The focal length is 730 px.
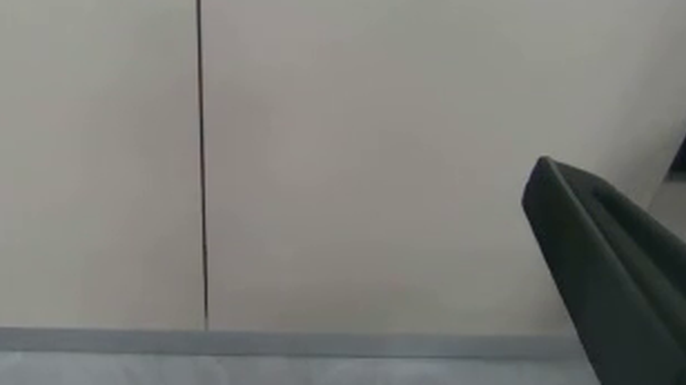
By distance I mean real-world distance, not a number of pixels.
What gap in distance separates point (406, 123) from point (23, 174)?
12.01 inches

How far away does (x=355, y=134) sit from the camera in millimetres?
570

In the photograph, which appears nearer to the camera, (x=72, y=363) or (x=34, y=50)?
(x=34, y=50)

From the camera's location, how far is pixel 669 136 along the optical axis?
618 mm

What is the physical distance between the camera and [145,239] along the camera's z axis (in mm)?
606

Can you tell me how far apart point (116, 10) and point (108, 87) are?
6.2cm

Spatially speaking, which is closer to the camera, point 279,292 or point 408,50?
point 408,50

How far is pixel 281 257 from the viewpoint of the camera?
0.64m

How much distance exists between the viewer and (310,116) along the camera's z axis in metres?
0.55

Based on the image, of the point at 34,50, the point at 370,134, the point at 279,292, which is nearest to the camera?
the point at 34,50

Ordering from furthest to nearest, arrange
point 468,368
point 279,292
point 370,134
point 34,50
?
point 468,368 > point 279,292 > point 370,134 > point 34,50

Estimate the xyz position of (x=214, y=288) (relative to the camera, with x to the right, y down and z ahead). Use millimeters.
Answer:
(-119, 89, 657)

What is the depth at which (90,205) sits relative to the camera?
1.880ft

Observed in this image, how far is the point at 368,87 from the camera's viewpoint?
0.54 meters

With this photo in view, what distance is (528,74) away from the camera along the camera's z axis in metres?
0.56

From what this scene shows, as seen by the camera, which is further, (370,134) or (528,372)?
(528,372)

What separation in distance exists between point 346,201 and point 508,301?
0.713 feet

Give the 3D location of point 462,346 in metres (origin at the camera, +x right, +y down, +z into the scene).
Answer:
(0.125, 0.168, 0.809)

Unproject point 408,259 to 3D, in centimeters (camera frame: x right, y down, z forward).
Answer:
(5.6, 6.1, 67.0)

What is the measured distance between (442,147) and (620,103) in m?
0.13

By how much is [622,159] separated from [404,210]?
6.94 inches

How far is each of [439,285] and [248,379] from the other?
0.754 feet

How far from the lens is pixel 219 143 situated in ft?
1.82
